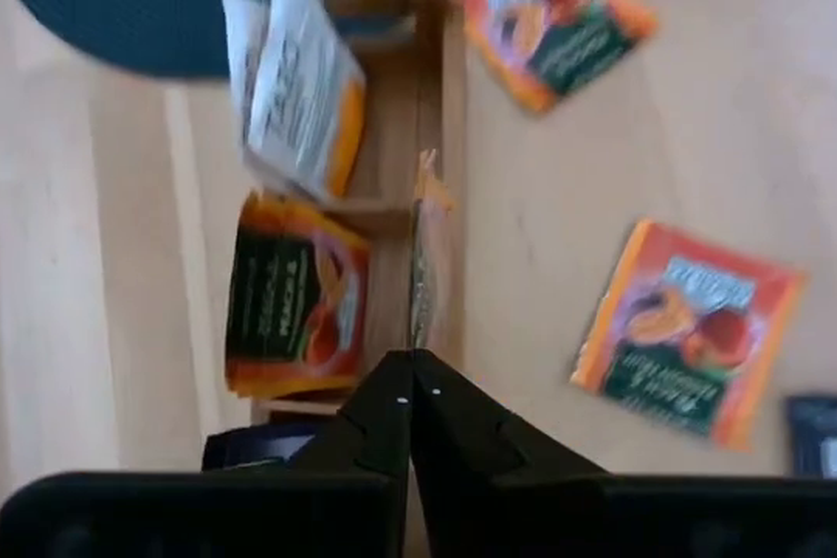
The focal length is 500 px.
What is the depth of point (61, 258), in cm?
27.3
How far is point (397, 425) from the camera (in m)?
0.069
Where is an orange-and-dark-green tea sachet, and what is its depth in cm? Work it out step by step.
Pixel: (676, 357)
Edges: (657, 418), (717, 246)
Span in pixels = √((717 - 657)² + (418 - 246)²) = 182 px
Physical span ≈ 7.4 cm
Depth = focal length · physical span / span in pixels = 500 · 7.4 / 182 = 20.3 cm
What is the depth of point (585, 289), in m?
0.214
